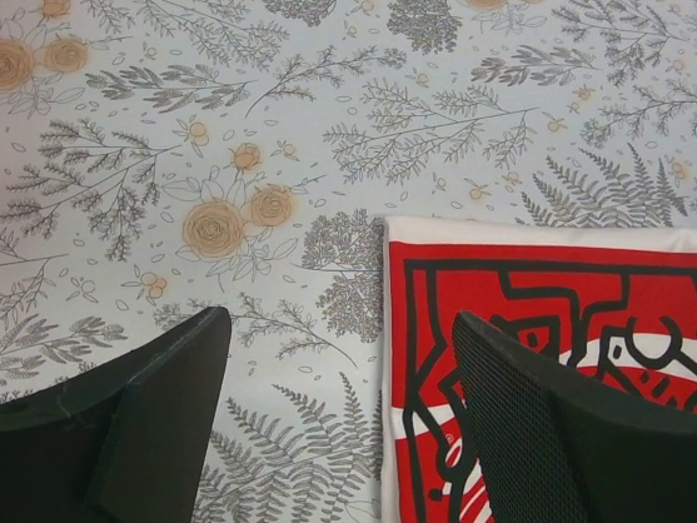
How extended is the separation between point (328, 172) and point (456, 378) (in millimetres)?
162

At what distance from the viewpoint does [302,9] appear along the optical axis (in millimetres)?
366

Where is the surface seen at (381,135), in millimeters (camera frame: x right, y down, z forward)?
(23, -90, 354)

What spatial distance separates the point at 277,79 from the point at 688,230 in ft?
1.012

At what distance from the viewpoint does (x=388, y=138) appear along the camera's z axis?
0.354 meters

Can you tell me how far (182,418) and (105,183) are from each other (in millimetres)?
257

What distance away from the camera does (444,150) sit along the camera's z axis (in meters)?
0.359

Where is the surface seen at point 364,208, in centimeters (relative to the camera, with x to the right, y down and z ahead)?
(1.1, -3.7, 34.1)

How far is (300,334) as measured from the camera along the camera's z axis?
316mm

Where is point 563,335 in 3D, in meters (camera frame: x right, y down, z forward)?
(0.139, 0.048, 0.317)

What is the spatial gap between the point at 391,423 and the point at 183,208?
19.1 centimetres

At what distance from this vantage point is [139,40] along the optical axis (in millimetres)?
341

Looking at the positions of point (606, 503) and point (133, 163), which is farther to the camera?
point (133, 163)

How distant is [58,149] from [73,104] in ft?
0.110

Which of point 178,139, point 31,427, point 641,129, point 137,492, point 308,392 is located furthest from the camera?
point 641,129

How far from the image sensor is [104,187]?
31.7 cm

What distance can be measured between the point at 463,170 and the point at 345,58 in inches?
4.74

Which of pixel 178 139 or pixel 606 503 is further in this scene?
pixel 178 139

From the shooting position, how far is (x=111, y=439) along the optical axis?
0.076 metres

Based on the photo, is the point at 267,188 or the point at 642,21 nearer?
the point at 267,188

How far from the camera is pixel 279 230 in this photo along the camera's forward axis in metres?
0.328

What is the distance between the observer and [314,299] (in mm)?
322

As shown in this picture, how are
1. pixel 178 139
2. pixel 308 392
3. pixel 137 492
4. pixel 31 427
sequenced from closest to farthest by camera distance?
pixel 31 427, pixel 137 492, pixel 308 392, pixel 178 139
